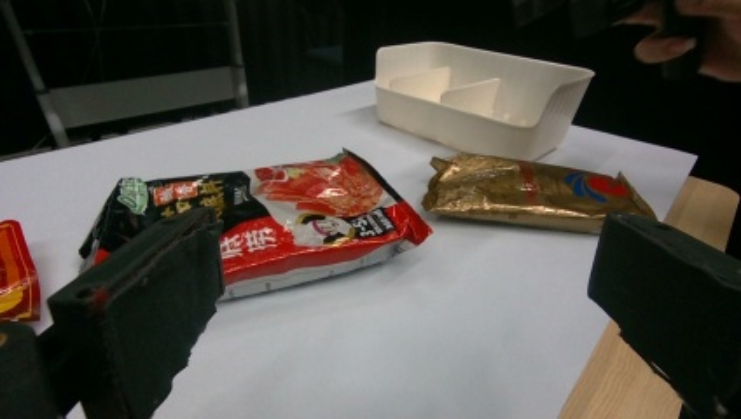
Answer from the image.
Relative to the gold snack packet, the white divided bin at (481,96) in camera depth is farther.
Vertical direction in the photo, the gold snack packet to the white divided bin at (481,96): up.
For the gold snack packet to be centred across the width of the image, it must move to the left.
